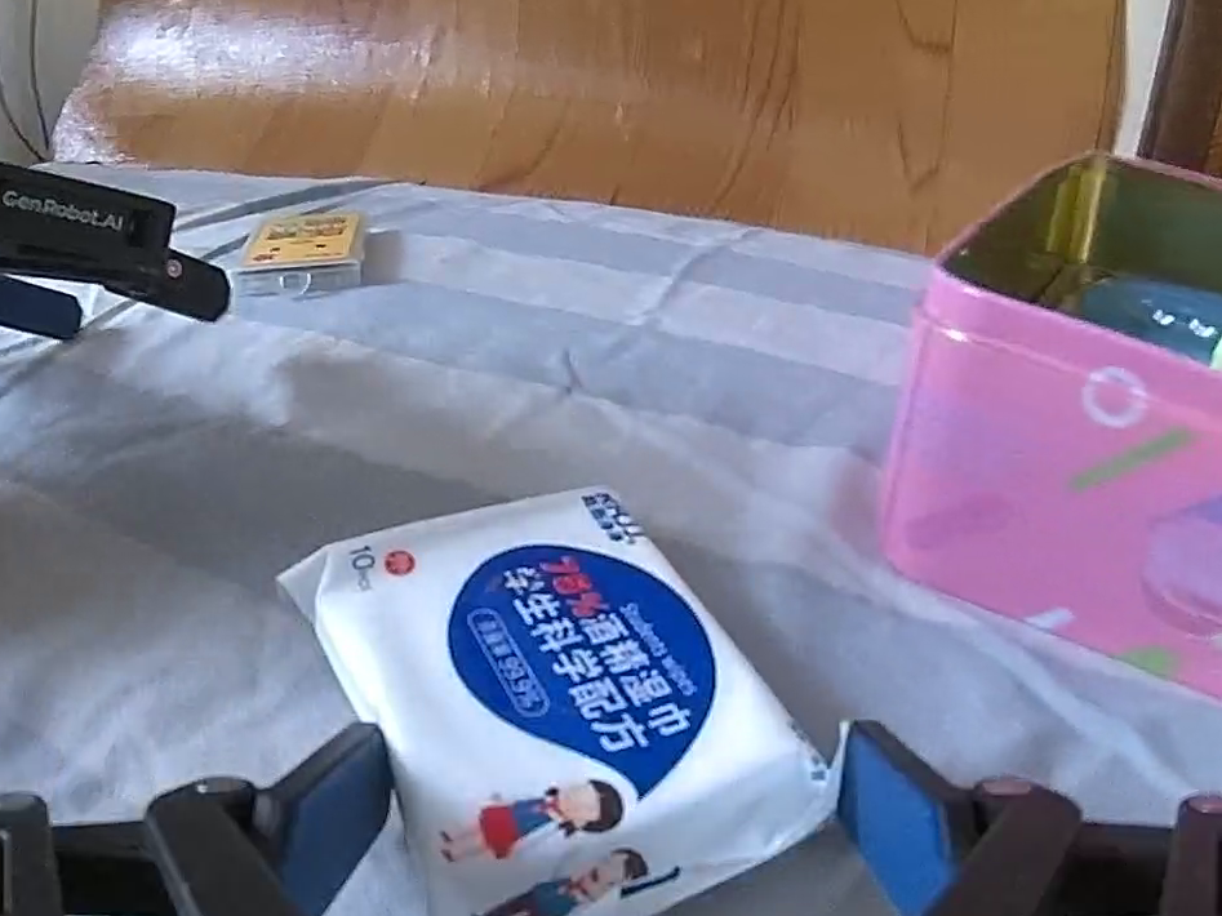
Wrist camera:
> The wipes pack at [591, 754] is how far from the camera in cm? A rough figure will do. Spell it out.
thirteen centimetres
> 2 centimetres of clearance, enough for the blue label at [569, 643]?
no
> Checking: how far is the blue label at [569, 643] from my camera right now in cm? A rough figure will do. Spell it out.
fifteen centimetres
